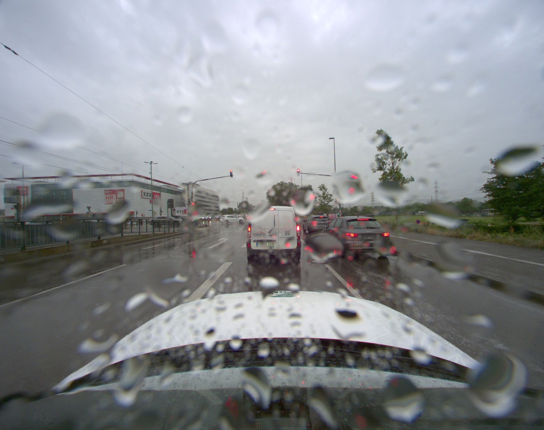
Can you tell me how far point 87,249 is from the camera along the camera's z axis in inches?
343

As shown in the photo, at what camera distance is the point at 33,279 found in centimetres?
684

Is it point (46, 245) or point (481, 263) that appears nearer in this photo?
point (481, 263)

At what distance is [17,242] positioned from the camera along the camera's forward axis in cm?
669

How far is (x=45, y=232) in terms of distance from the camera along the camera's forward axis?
24.5 ft

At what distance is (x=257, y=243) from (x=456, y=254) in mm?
6253

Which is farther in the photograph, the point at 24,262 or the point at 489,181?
the point at 489,181

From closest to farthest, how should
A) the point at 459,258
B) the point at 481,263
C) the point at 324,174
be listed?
the point at 481,263 < the point at 459,258 < the point at 324,174

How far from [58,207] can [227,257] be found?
23.7 m

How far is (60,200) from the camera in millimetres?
19658

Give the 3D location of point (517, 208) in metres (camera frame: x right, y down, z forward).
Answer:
(31.81, -0.68, 26.84)

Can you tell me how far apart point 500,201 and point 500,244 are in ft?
119

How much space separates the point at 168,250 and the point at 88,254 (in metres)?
7.89

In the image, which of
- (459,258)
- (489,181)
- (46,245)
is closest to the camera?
(459,258)

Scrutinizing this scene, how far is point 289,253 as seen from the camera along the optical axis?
6653mm

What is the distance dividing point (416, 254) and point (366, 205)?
1693cm

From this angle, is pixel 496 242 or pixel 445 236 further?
pixel 445 236

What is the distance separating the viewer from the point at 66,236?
8132 mm

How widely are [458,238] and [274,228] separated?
8.90 meters

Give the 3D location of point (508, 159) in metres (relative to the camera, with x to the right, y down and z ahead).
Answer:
(33.64, -7.71, 29.42)

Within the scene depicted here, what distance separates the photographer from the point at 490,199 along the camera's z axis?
30.8 meters

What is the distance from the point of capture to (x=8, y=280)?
6.18 metres

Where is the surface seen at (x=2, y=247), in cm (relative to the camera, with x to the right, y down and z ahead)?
(-843, 102, 628)
